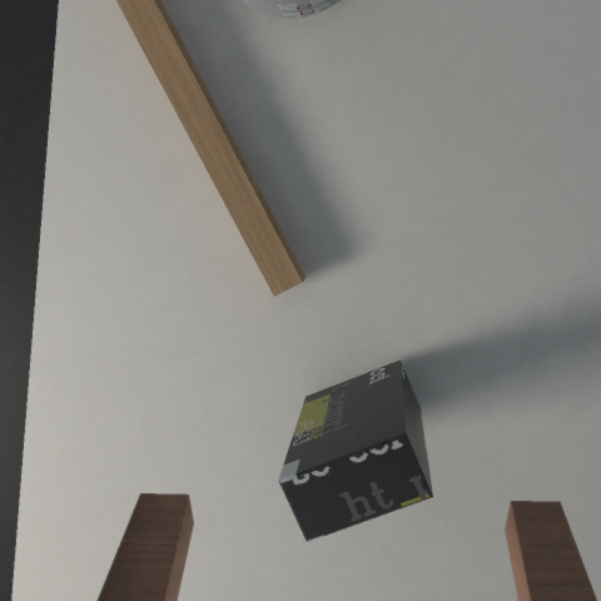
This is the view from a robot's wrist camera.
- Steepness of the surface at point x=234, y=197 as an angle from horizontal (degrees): 0
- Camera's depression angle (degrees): 77
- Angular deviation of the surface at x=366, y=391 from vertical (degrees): 0
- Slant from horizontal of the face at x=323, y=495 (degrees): 0
